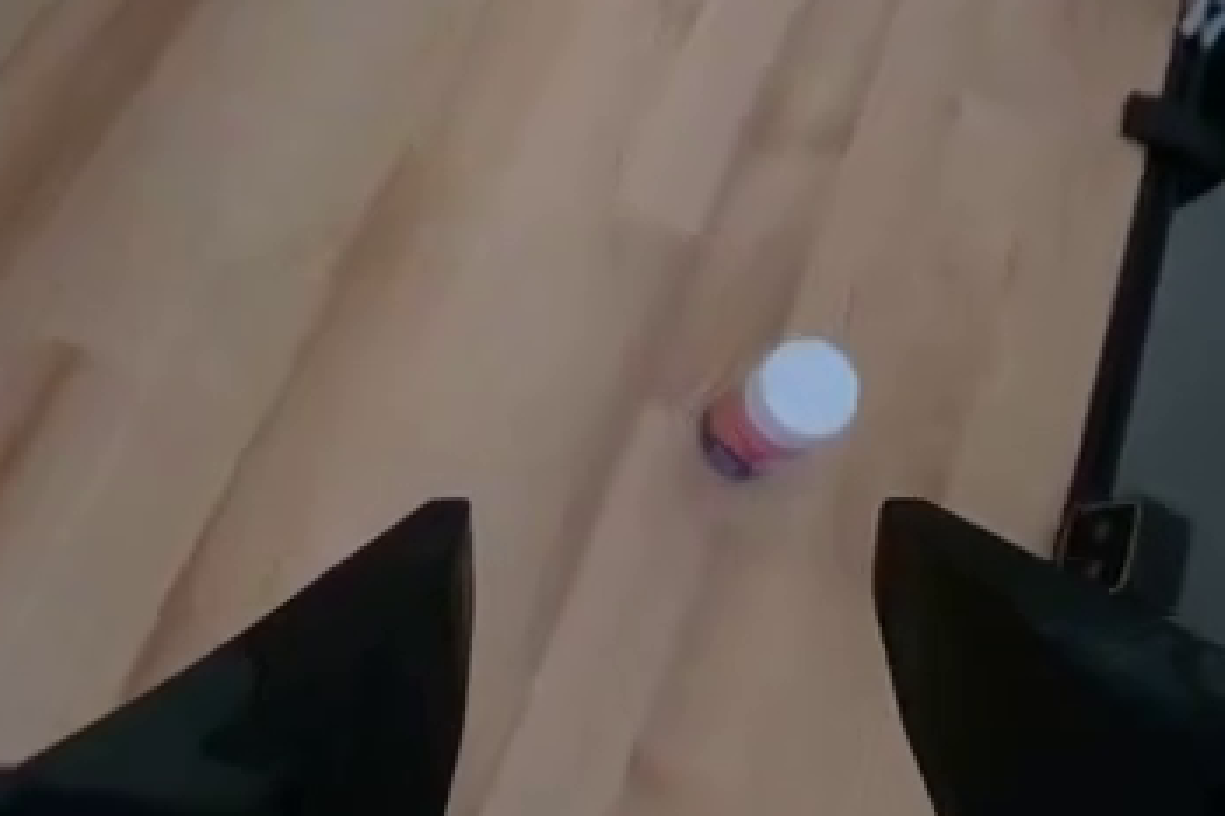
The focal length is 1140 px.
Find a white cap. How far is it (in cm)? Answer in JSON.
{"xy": [806, 379], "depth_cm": 42.1}
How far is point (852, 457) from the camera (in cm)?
50.2
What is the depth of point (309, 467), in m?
0.449
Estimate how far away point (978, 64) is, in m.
0.584
